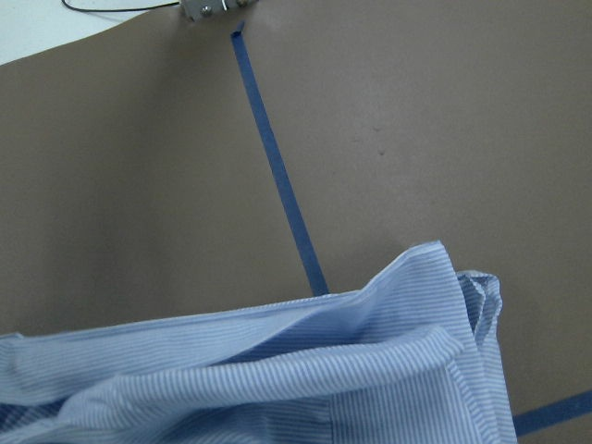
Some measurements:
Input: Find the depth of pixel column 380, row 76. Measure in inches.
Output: About 13.3 in.
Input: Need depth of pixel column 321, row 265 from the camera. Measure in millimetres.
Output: About 279 mm.
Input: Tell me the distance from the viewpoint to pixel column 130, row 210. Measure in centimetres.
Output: About 31.3 cm.
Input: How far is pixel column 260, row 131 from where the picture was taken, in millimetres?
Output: About 328 mm.
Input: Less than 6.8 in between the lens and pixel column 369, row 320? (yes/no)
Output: No.
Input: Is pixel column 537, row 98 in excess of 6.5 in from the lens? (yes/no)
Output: Yes.
